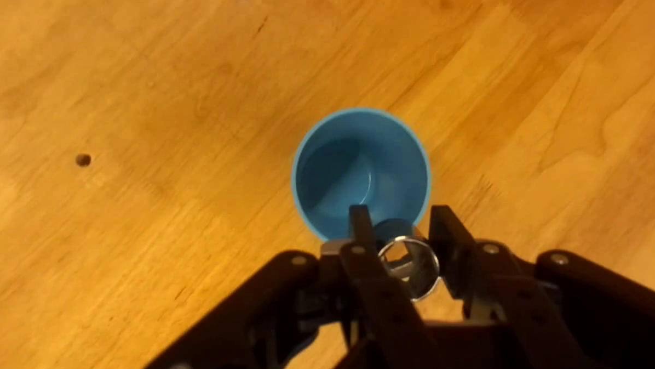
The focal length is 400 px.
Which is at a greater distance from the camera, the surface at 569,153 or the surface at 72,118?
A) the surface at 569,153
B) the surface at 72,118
A) the surface at 569,153
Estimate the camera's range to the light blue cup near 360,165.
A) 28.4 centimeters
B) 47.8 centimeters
A) 28.4 centimeters
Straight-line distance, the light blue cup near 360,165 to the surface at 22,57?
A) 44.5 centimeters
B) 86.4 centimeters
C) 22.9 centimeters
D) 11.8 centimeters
C) 22.9 centimeters
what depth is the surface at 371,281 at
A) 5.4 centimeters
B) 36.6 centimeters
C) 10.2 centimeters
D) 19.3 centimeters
C) 10.2 centimeters
